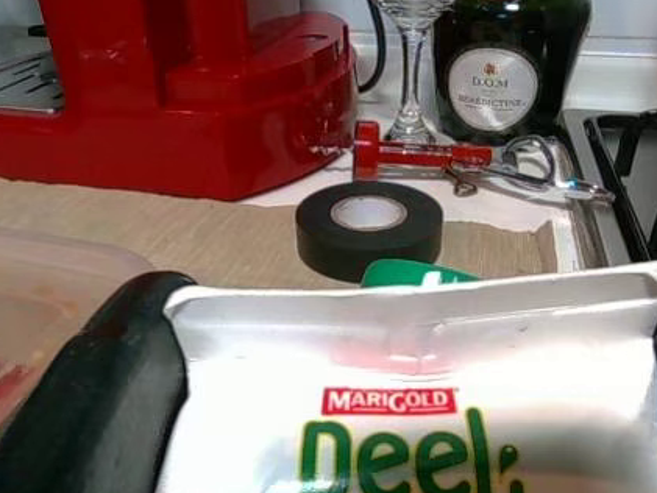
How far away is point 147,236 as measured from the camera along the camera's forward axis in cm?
32.5

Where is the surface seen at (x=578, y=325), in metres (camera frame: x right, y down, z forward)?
(0.032, 0.010, 0.079)

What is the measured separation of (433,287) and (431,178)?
29.7 centimetres

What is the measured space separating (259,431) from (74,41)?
0.327 meters

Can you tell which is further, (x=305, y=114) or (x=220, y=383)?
(x=305, y=114)

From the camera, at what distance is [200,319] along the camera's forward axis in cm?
8.2

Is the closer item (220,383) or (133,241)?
(220,383)

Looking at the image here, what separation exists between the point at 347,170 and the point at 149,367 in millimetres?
335

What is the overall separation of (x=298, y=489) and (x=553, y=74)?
1.219 ft

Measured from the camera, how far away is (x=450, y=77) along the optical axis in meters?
0.398

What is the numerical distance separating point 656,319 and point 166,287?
0.063m

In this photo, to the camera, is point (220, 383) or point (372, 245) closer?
point (220, 383)

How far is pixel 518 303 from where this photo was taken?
79mm

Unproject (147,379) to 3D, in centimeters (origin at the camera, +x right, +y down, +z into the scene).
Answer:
(-2.1, 1.5, 7.4)

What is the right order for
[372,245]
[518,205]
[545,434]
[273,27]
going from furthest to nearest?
[273,27] > [518,205] > [372,245] > [545,434]

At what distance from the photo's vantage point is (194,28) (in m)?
0.355

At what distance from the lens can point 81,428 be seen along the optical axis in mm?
62

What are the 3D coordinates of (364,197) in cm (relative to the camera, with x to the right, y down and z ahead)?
(1.9, -2.5, 32.8)

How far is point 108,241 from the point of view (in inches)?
12.67

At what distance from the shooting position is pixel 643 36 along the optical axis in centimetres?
45.7

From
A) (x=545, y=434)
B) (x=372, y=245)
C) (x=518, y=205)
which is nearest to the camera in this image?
(x=545, y=434)

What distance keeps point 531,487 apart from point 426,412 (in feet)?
0.047

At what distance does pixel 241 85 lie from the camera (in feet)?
1.138
